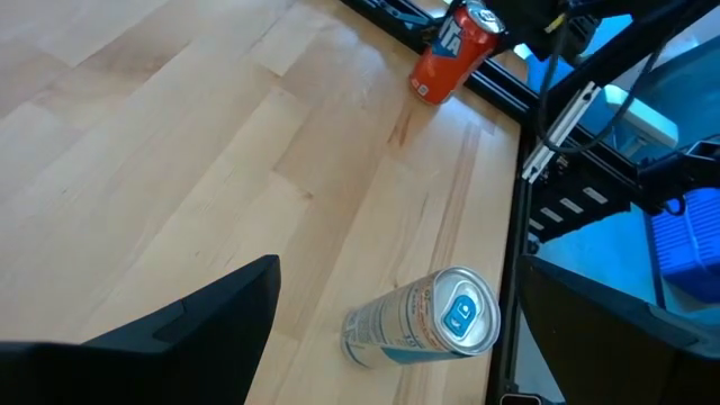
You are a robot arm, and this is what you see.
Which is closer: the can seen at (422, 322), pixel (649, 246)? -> can seen at (422, 322)
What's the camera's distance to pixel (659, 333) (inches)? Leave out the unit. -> 2.4
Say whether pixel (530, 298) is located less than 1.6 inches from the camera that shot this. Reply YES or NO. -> NO
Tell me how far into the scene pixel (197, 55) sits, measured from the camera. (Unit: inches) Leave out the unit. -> 14.7
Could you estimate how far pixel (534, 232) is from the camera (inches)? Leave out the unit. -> 28.6
